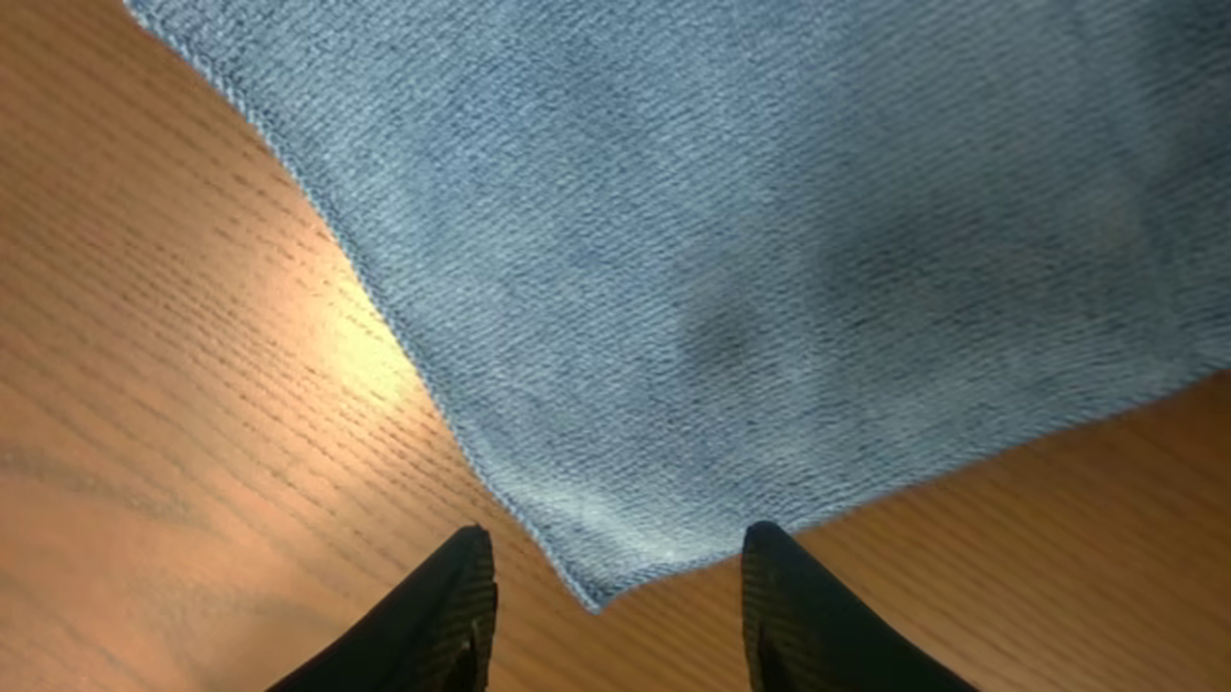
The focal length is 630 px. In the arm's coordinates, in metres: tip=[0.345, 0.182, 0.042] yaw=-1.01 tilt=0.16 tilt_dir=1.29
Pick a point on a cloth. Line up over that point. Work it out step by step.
Cloth: at (783, 247)
Spot straight below the gripper: (634, 424)
Error right in the picture: about 0.031 m
Error up in the picture: about 0.042 m
Picture right, in the arm's axes = (cos(yaw), sin(yaw)) = (cos(-1.01), sin(-1.01)) = (0.532, -0.847)
Picture up, in the arm's axes = (-sin(yaw), cos(yaw)) = (0.847, 0.532)
Move = error right * picture right + error up * picture up = 0.031 * (0.532, -0.847) + 0.042 * (0.847, 0.532) = (0.052, -0.004) m
Goal = tip + move = (0.345, 0.182) + (0.052, -0.004) = (0.397, 0.178) m
Length of the move = sqrt(0.052^2 + (-0.004)^2) = 0.052 m
Lined up before moving (within 0.02 m)? 0.052 >= 0.02, so no
